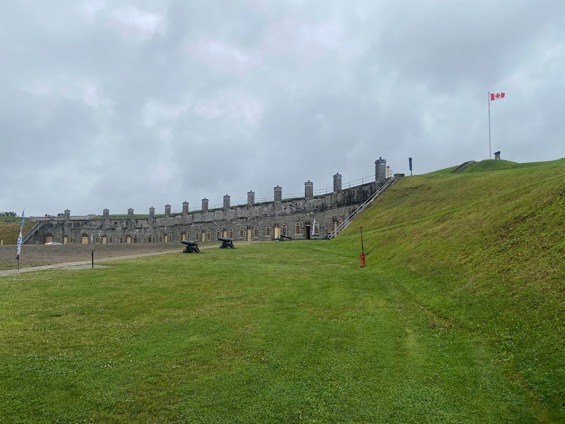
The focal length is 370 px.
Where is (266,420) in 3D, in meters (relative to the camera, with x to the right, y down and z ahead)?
(-0.23, 2.88, 5.11)

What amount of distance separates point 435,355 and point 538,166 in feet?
86.0

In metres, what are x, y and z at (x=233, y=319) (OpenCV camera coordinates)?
(-1.18, 2.61, 8.95)

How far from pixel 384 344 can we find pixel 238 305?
14.2ft

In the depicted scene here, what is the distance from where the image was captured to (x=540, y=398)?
5.57 meters

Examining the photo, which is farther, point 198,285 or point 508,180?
point 508,180

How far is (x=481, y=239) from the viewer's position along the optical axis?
12.5m

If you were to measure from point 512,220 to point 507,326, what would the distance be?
6275 mm

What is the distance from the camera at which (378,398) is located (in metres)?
5.62

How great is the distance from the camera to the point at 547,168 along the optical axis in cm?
2380

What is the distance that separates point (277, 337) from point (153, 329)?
2.85m

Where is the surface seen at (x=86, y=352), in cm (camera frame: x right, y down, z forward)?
(-364, 261, 686)

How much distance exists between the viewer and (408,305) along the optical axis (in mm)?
10445

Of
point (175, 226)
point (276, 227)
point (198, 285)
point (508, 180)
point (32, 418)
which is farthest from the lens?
point (175, 226)

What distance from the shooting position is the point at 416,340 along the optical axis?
7.85 m

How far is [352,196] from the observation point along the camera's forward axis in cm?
4344

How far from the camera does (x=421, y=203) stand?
98.3 feet

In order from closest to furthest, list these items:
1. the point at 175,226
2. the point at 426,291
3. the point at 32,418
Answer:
the point at 32,418, the point at 426,291, the point at 175,226

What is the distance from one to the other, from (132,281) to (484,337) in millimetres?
11470

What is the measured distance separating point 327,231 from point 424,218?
2465cm

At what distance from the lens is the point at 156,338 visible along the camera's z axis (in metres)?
7.70

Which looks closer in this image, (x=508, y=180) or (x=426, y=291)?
(x=426, y=291)

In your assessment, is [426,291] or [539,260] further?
[426,291]
